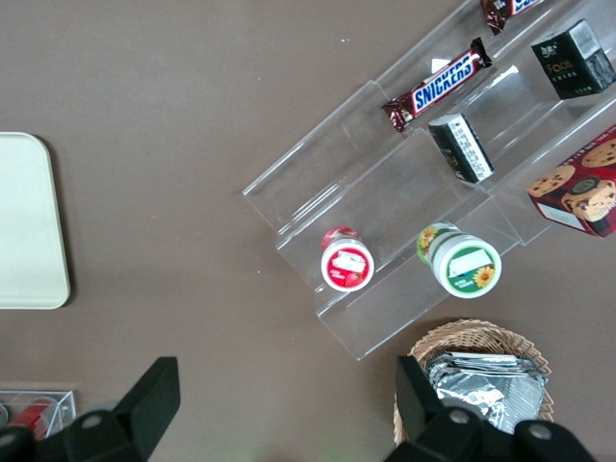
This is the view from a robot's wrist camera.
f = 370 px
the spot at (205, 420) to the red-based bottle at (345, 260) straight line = 44 cm
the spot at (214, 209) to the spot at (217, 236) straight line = 4 cm
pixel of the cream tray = (29, 221)
